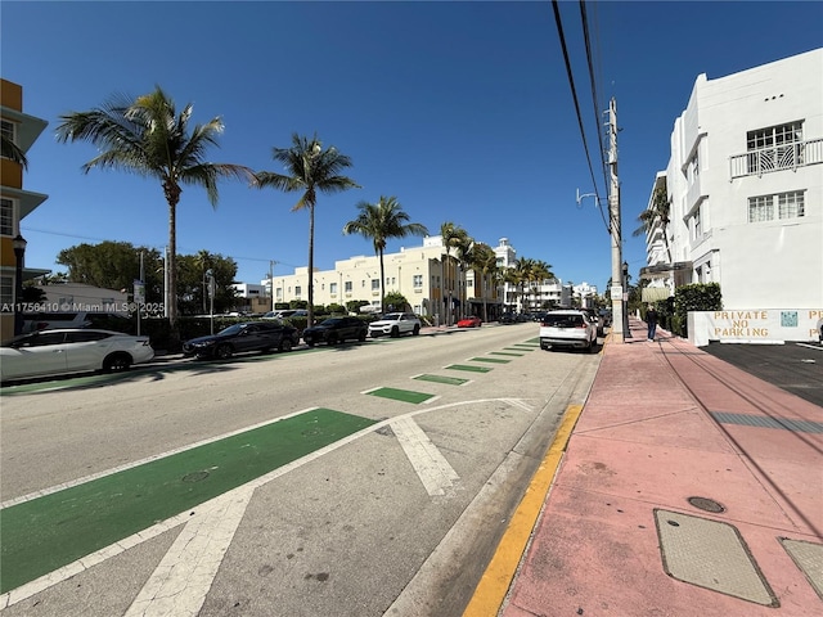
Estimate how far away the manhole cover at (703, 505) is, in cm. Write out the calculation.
Edges: (686, 499), (725, 509)
Physical span ≈ 34.7 cm
Span in the image = √((725 − 686)² + (509 − 499)²) = 40 px
Focal length ≈ 400 px
Depth = focal length × physical span ÷ span in the image = 400 × 34.7 ÷ 40 = 347.0 cm
